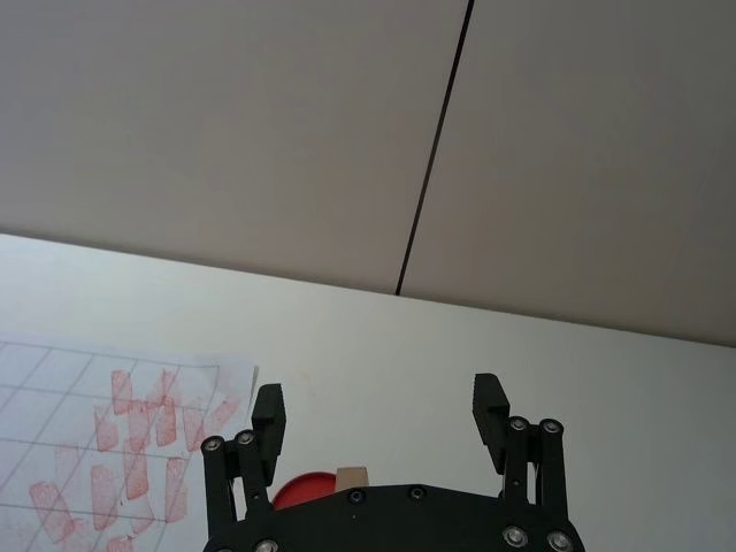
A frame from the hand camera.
**I need to know if the spot at column 696, row 528 is closer than 100 mm to the camera. (yes/no)**
no

**Calculate the distance from the spot at column 656, row 66 to the spot at column 613, row 102.**
Roughly 33 mm.

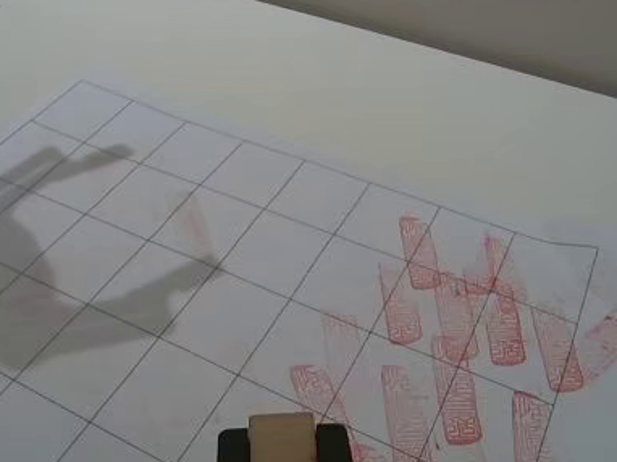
**I need to know if the spot at column 8, row 430 is closer than 480 mm to the camera. (yes/no)**
yes

**Calculate the distance from the spot at column 8, row 430 to the spot at column 348, row 220.**
Roughly 173 mm.

